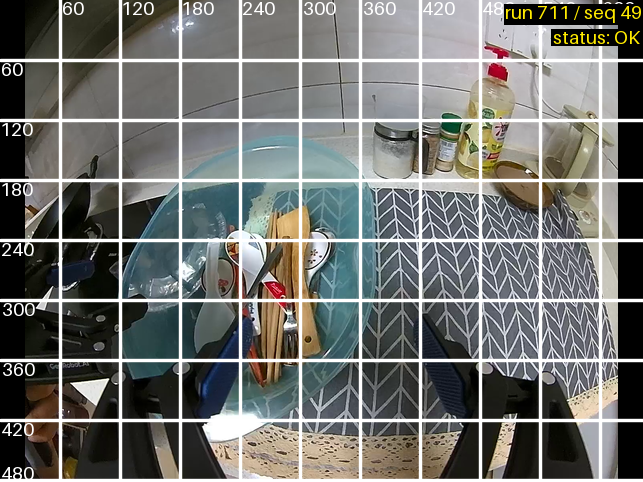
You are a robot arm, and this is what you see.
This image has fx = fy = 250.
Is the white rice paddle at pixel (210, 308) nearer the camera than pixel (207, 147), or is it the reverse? It looks like the white rice paddle at pixel (210, 308) is nearer.
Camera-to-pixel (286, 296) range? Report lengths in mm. Its depth is about 268 mm.
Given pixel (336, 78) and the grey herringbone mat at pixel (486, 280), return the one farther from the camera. Pixel (336, 78) sits farther back.
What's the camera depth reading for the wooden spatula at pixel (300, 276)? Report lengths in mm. Approximately 277 mm.
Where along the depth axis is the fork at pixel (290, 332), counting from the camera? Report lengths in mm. It's roughly 250 mm from the lens.
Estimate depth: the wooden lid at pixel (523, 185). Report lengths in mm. It's about 369 mm away.
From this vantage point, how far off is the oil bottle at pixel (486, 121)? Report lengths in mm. Maybe 302 mm.
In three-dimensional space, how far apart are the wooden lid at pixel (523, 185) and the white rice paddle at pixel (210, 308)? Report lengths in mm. That's roughly 594 mm.
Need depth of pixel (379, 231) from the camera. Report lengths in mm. Around 345 mm.
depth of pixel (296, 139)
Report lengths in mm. The camera is 318 mm from pixel (296, 139).
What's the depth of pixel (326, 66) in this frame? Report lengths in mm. I'd say 351 mm.
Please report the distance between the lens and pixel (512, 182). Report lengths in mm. Around 371 mm.
